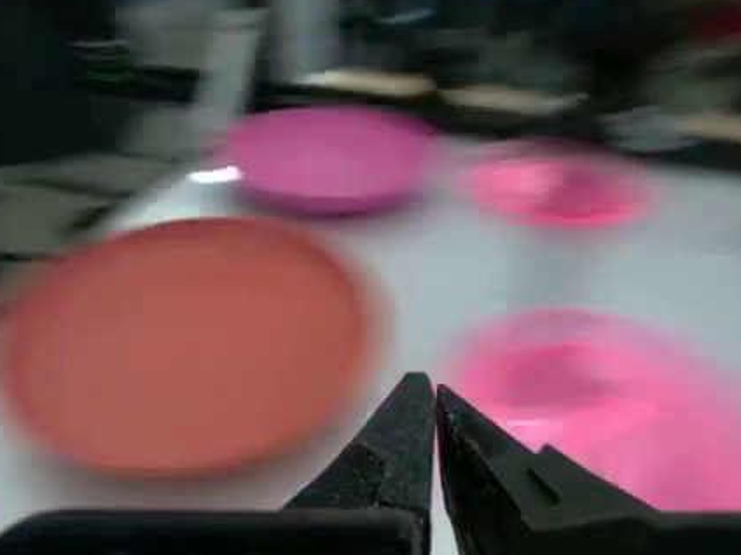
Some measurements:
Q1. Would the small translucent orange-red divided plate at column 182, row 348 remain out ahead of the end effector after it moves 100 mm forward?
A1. Yes

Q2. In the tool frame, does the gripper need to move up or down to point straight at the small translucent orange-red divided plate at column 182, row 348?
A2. It's down.

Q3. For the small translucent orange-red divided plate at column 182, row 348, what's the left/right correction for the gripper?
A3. Roughly 115 mm to the left.

